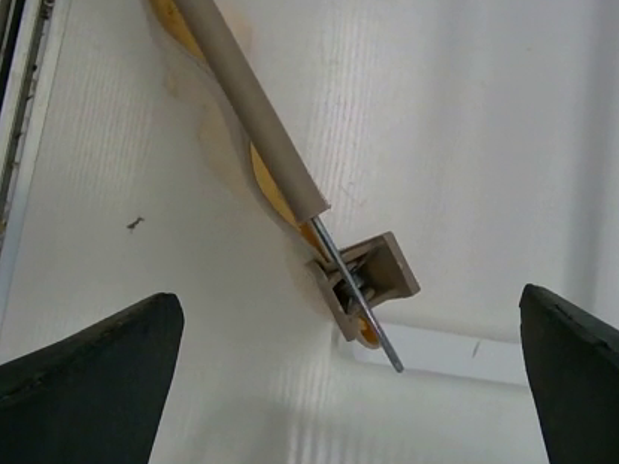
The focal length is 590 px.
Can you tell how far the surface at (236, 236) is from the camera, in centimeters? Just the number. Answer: 42.2
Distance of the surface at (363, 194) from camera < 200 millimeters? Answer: no
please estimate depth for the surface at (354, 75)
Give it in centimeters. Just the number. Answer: 43.6
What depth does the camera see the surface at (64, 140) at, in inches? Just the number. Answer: 16.5
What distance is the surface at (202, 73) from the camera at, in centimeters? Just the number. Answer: 42.8
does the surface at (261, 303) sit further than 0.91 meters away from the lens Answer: no
